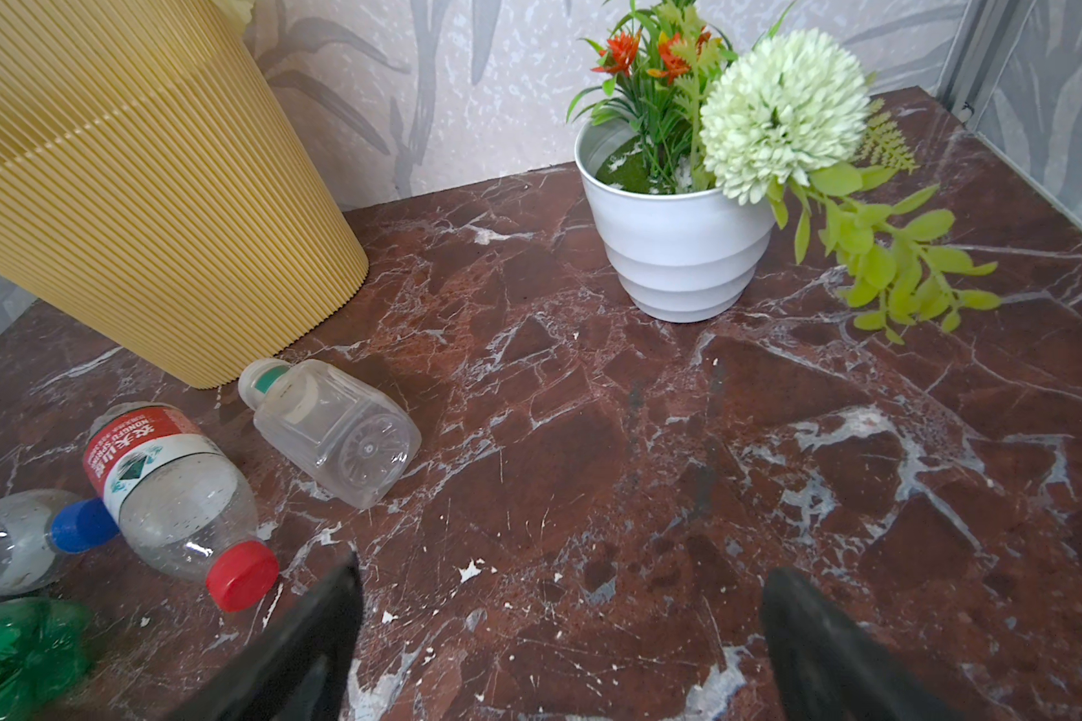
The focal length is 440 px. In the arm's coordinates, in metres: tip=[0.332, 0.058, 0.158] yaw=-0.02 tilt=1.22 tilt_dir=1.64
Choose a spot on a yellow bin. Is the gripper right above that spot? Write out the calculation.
Yellow bin: at (142, 199)
Going straight down, the gripper lands at: (629, 677)
Gap right in the image ≈ -0.274 m
Gap up in the image ≈ 0.235 m
Image right, in the arm's axes = (cos(yaw), sin(yaw)) = (cos(-0.02), sin(-0.02)) = (1.000, -0.020)
Image up, in the arm's axes = (-sin(yaw), cos(yaw)) = (0.020, 1.000)
Move = gap right × image right + gap up × image up = -0.274 × (1.000, -0.020) + 0.235 × (0.020, 1.000) = (-0.269, 0.240) m
New position = tip + move = (0.332, 0.058) + (-0.269, 0.240) = (0.063, 0.298) m
Distance to move = √((-0.269)² + 0.240²) = 0.361 m
Lined up (within 0.02 m)? 0.361 ≥ 0.02, so no
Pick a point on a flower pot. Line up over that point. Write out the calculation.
Flower pot: at (685, 245)
Going straight down, the gripper lands at: (629, 677)
Gap right in the image ≈ 0.064 m
Gap up in the image ≈ 0.171 m
Image right, in the arm's axes = (cos(yaw), sin(yaw)) = (cos(-0.02), sin(-0.02)) = (1.000, -0.020)
Image up, in the arm's axes = (-sin(yaw), cos(yaw)) = (0.020, 1.000)
Move = gap right × image right + gap up × image up = 0.064 × (1.000, -0.020) + 0.171 × (0.020, 1.000) = (0.067, 0.170) m
New position = tip + move = (0.332, 0.058) + (0.067, 0.170) = (0.399, 0.228) m
Distance to move = √(0.067² + 0.170²) = 0.183 m
Lined up to begin with (within 0.02 m)? 0.183 ≥ 0.02, so no
